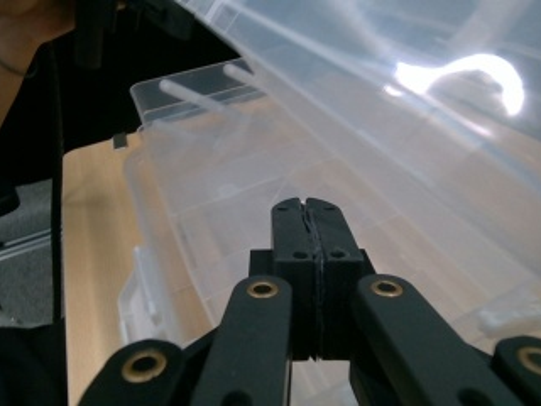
1. 10 cm — is the spot at <12, 38> closer than that to the camera? (yes/no)
no
2. What distance is the spot at <283, 300> from the camera at? Use a full sentence.
The z-distance from the camera to the spot at <283, 300> is 6.8 cm.
3. Say how much deeper the spot at <80, 293> sits than the spot at <494, 362>. Use a full sentence.
Relative to the spot at <494, 362>, the spot at <80, 293> is further back by 30.2 cm.
4. I want to know how far the spot at <81, 288> is from the camera. Use a full sentence.
Relative to the camera, the spot at <81, 288> sits at a depth of 36.4 cm.
5. For the log: distance between the spot at <494, 362> and the spot at <80, 293>? Use a full sentence.
The estimated distance from the spot at <80, 293> to the spot at <494, 362> is 38.0 cm.
